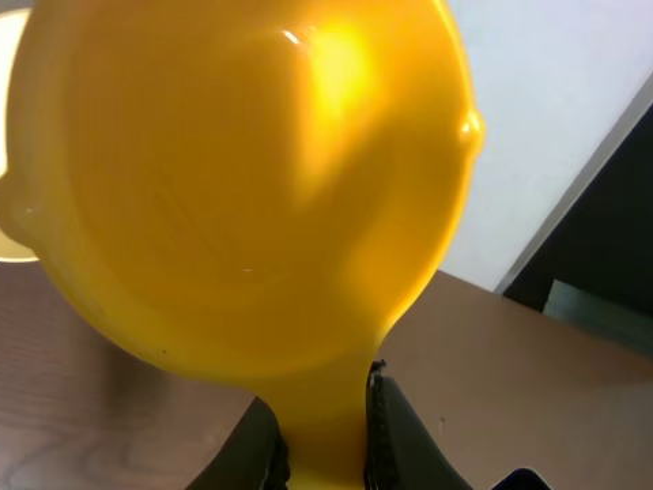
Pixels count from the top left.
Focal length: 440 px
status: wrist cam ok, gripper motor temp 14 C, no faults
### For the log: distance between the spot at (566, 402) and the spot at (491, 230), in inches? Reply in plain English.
roughly 15.6 inches

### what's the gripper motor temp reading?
14 C

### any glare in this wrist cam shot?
Yes, bright glare near the top

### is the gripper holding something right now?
Yes, it is

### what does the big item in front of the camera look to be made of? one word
Plastic

